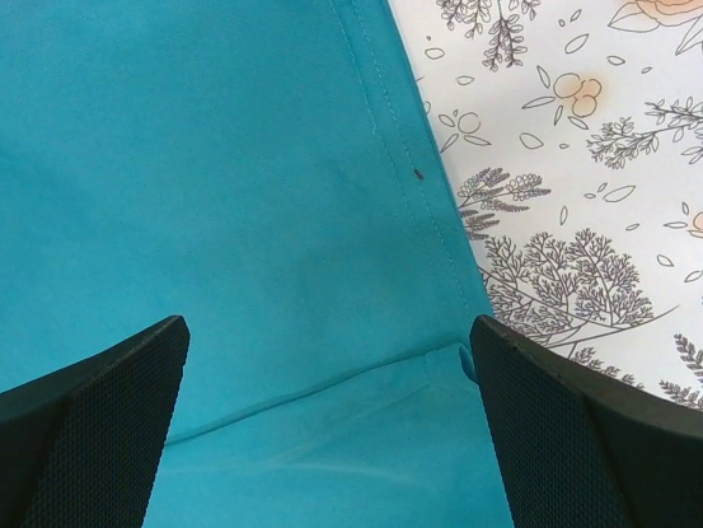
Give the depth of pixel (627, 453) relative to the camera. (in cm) ~7.2 cm
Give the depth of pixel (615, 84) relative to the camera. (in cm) ~18.1 cm
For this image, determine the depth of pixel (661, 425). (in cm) ~7.2 cm
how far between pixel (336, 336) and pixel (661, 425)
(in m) ~0.162 m
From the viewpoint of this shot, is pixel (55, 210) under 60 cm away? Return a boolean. true
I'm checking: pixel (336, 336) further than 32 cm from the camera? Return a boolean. false
